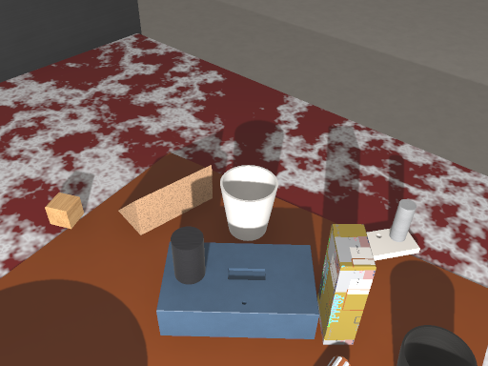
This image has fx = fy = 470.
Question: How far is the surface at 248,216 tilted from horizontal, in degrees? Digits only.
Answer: 82

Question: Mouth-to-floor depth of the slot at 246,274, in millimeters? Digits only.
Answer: 4

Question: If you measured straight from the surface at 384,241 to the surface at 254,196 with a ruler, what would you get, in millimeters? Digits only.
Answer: 185

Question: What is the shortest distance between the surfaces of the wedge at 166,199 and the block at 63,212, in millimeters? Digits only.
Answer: 47

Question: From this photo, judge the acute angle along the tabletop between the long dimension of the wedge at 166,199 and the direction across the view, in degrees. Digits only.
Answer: 40

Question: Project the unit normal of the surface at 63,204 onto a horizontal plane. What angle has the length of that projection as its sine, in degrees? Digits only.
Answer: 0

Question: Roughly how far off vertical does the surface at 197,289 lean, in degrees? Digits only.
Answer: 90

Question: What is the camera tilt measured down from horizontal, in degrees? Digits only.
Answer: 40

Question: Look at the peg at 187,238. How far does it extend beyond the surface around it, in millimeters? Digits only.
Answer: 56

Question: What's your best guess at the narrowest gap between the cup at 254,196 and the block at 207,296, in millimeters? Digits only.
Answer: 41

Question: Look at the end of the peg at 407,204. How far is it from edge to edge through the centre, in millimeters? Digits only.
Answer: 21

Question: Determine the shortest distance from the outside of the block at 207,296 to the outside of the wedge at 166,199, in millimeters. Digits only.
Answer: 73

